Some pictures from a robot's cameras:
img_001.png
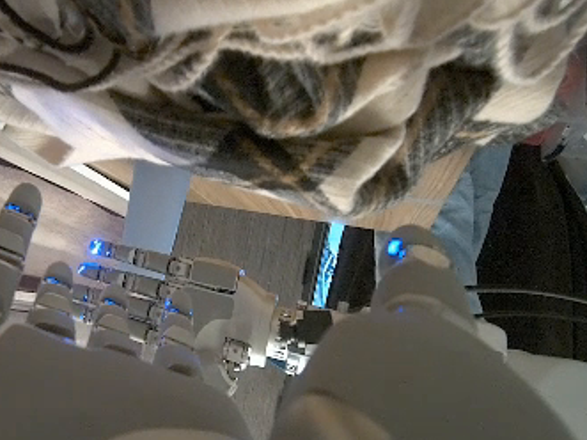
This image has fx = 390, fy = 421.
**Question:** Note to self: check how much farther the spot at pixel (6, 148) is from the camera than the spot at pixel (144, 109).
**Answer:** By about 14.2 inches.

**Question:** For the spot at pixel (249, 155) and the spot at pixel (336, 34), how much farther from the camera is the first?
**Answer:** Estimated 1.0 inches.

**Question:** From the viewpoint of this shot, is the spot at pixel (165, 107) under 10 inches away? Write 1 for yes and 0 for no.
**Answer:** 1

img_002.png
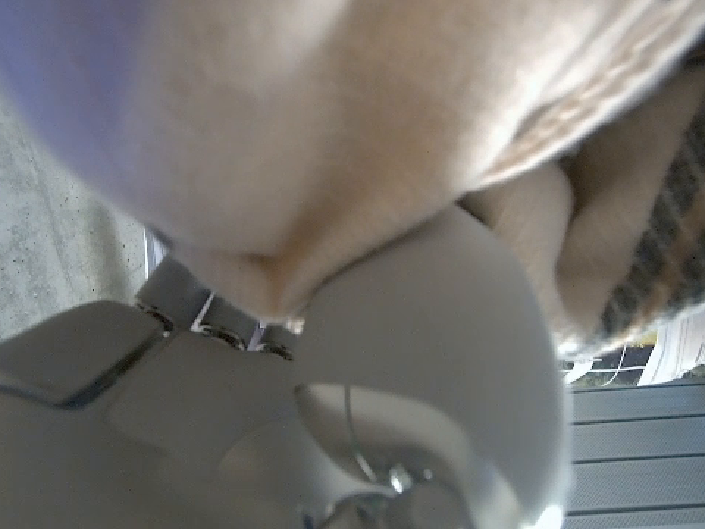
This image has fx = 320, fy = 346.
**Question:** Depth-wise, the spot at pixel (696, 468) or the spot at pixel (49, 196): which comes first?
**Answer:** The spot at pixel (49, 196) is nearer.

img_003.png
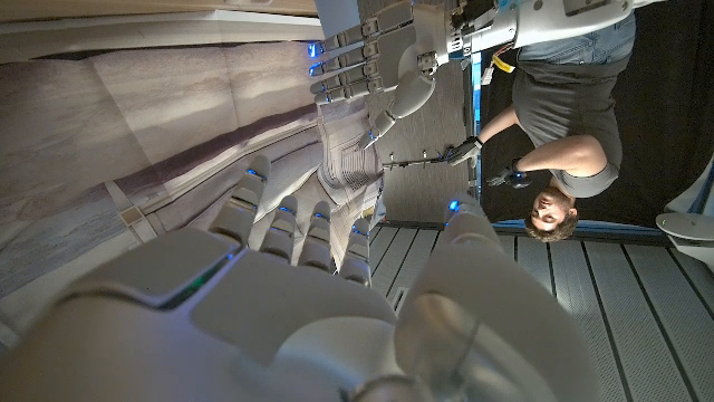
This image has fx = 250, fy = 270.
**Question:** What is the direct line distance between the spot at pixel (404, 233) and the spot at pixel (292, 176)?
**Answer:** The distance is about 68.6 inches.

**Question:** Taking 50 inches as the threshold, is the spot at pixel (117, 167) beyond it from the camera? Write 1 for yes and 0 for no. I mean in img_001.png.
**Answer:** 0

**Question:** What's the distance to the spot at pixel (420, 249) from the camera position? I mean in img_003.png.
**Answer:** It's roughly 83.7 inches from the lens.

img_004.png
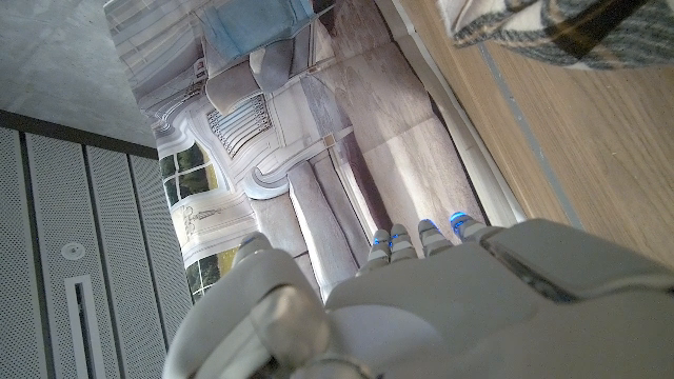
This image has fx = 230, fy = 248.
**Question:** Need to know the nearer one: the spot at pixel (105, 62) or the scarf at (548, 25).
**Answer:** The scarf at (548, 25) is closer.

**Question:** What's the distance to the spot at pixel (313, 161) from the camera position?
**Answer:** 21.4 inches from the camera.

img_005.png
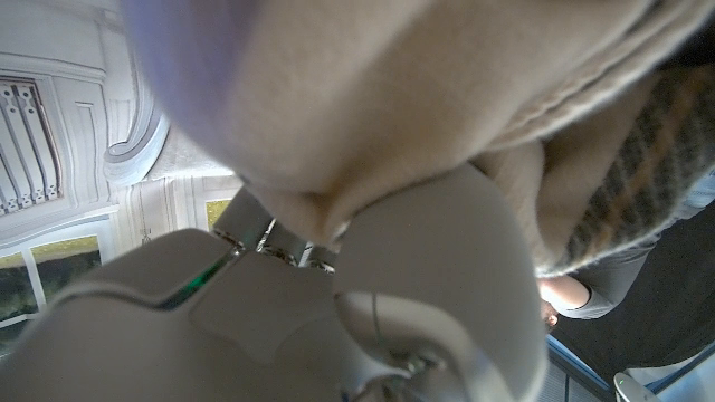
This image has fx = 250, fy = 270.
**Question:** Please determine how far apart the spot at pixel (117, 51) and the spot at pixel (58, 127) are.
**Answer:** Approximately 4.8 inches.

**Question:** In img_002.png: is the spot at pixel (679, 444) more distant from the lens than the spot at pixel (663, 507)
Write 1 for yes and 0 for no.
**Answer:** 1

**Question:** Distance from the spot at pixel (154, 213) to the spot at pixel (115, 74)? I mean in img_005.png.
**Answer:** They're about 11.3 inches apart.

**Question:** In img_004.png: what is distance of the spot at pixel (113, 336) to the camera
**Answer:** Roughly 40.5 inches from the viewpoint.

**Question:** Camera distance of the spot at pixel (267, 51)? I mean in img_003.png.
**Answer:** Roughly 25.3 inches.

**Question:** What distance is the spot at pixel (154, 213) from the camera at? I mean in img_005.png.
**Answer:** It's 21.1 inches away.

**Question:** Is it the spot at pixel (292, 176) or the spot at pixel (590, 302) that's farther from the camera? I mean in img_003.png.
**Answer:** It's the spot at pixel (590, 302).

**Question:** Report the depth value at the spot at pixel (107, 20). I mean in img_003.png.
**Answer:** Around 15.6 inches.

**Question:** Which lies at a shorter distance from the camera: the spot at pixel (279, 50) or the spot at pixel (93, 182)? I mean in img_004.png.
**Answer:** Should be the spot at pixel (279, 50).

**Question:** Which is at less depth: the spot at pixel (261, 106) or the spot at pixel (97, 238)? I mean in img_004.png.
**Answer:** The spot at pixel (261, 106) is closer to the camera.

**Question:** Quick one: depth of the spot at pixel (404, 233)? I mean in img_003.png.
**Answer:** Around 93.5 inches.

